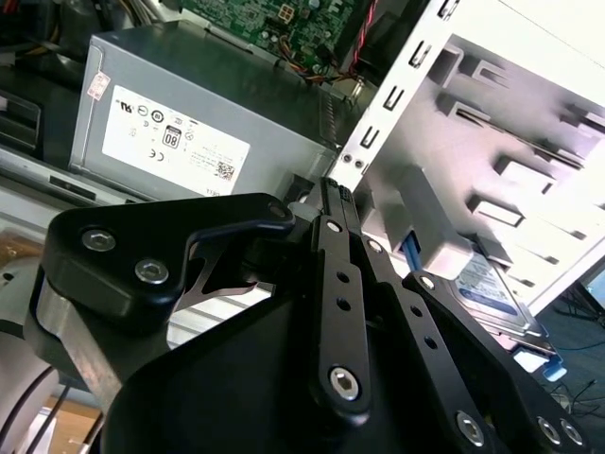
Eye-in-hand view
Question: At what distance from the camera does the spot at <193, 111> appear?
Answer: 20.2 cm from the camera.

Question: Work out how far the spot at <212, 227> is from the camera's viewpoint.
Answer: Looks like 9.5 cm.

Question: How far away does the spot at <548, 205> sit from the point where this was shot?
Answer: It's about 40.0 cm away.

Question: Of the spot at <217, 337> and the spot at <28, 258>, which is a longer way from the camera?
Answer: I think the spot at <28, 258>.

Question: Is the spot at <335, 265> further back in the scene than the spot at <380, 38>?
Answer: No

